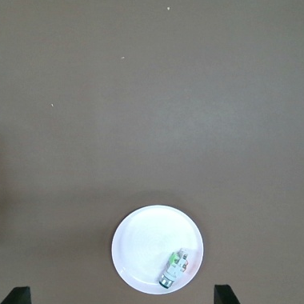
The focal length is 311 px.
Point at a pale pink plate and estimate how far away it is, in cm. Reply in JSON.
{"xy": [138, 249], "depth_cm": 63.2}
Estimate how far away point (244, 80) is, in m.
0.607
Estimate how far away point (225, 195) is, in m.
0.629
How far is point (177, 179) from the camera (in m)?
0.626
